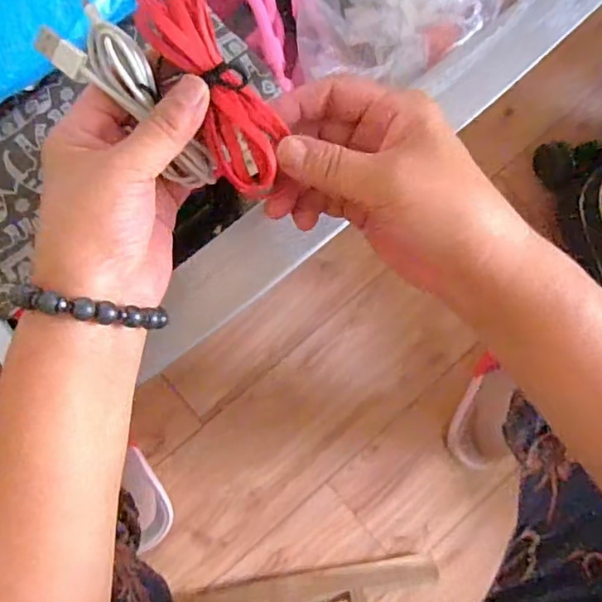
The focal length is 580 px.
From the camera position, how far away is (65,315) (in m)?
0.232

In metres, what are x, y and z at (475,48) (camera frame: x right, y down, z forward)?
(0.118, -0.171, 0.387)

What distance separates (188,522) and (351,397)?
275mm

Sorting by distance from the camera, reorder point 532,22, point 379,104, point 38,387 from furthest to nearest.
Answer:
point 532,22, point 379,104, point 38,387

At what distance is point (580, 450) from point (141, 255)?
0.240 m

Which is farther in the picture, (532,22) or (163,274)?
(532,22)

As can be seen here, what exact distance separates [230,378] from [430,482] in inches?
12.24

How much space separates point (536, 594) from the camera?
1.355 feet

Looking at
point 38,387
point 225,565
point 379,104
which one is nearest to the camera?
point 38,387

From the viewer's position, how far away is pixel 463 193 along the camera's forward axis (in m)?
0.254

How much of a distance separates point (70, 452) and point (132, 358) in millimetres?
47

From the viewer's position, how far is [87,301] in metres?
0.233

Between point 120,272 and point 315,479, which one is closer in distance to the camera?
point 120,272

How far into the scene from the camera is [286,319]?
31.98 inches

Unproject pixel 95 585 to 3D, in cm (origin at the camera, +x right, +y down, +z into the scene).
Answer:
(-9.0, 12.4, 25.4)

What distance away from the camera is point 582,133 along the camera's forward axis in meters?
0.870

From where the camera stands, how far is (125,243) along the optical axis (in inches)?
9.73

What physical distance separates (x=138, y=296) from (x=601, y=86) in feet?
2.982

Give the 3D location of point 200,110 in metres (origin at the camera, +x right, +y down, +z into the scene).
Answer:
(-0.046, -0.086, 0.255)

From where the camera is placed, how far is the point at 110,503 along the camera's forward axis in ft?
0.869

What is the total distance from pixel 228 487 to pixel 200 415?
10.4cm

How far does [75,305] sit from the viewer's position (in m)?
0.231

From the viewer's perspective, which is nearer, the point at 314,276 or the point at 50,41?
the point at 50,41
